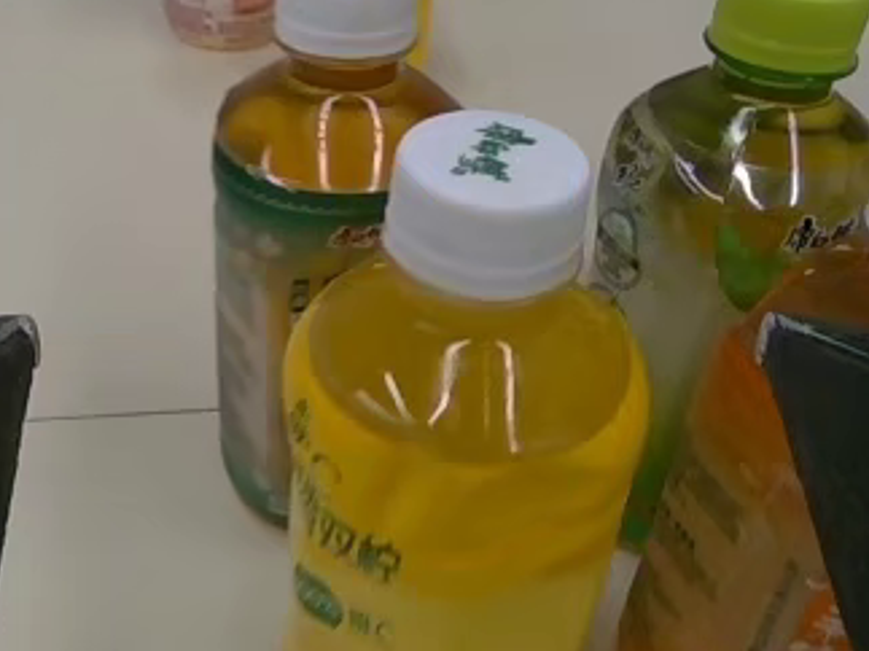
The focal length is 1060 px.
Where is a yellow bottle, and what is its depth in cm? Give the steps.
Pixel: (464, 466)
Opposite edges: (293, 468), (632, 471)
Size in the image = sqrt((632 - 293)^2 + (471 - 468)^2) = 339 px
Actual size: about 5.5 cm
Depth = focal length * actual size / size in the image = 1060 * 5.5 / 339 = 17.2 cm
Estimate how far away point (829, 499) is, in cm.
9.0
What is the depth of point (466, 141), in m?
0.163
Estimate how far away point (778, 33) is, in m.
0.210
